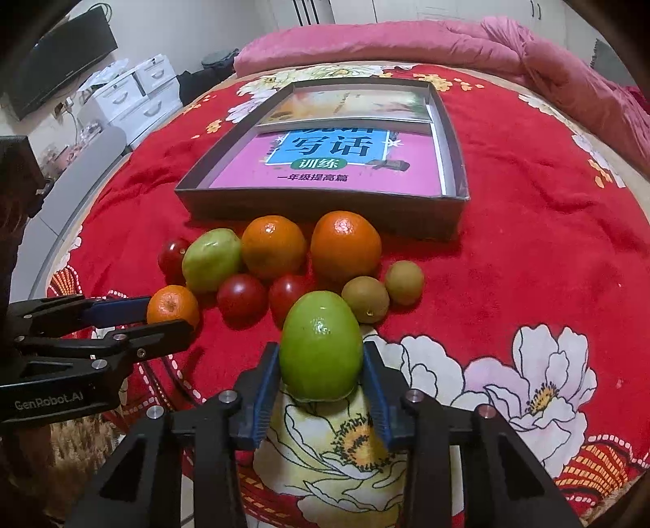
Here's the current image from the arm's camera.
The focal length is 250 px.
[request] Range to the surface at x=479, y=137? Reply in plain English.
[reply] 193 millimetres.
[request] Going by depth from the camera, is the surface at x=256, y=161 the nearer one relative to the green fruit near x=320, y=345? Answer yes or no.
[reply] no
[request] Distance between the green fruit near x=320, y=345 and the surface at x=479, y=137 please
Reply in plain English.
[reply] ~266 millimetres
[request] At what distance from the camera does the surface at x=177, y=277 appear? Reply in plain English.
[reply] I'd say 168 millimetres.
